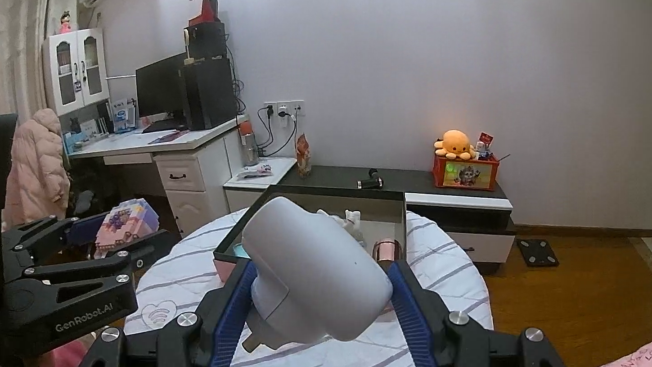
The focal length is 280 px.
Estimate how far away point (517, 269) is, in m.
1.22
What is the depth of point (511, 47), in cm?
104.6
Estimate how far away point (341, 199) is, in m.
0.55
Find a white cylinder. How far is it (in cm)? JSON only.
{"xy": [319, 284], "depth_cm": 8.2}
